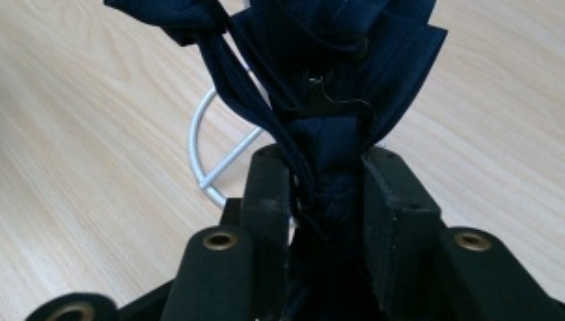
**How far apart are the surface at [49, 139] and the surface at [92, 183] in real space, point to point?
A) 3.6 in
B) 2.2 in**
B

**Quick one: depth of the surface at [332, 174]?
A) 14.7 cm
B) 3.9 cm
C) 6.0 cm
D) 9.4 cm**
D

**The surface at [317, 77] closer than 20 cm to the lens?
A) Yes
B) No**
A

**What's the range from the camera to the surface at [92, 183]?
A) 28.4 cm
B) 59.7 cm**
A

